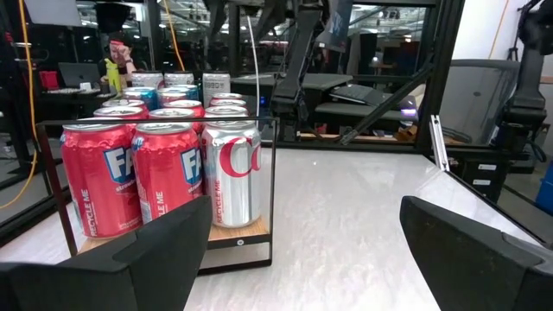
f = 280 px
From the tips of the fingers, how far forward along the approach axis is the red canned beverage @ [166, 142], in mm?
Estimated 152 mm.
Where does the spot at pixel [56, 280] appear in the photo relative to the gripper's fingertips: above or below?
In the photo, the spot at pixel [56, 280] is below the gripper's fingertips.
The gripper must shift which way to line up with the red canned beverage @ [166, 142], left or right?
Left, judging by the image.
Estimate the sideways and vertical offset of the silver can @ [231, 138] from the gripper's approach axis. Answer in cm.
It's 5.9 cm to the left and 2.2 cm down.
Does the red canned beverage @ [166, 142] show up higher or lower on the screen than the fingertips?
In the picture, the red canned beverage @ [166, 142] appears higher than the fingertips.
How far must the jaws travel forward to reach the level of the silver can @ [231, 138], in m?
Approximately 0.175 m.
